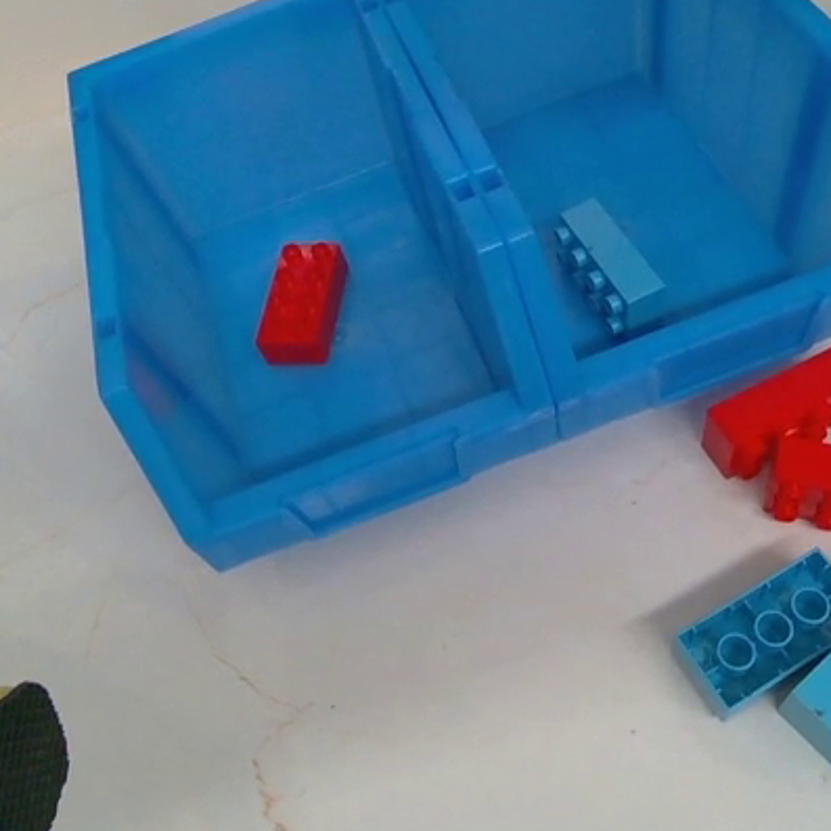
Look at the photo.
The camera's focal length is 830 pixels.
In the eye-in-hand camera, how far vertically is the blue tray seen at 413,107 from the gripper's approach line (centimetres)?

Up by 4.2 cm.

Does reaching the small blue brick seen at 827,708 mean moving the hand left or right?

Right.

do i go right to grab the blue tray seen at 413,107? (yes/no)

No.

how far from the red square plastic brick seen at 298,327 are the gripper tips right now
Answer in centimetres.

Approximately 32.8 cm.

depth from camera for the blue tray seen at 413,107
Answer in centimetres.

Approximately 33.5 cm.

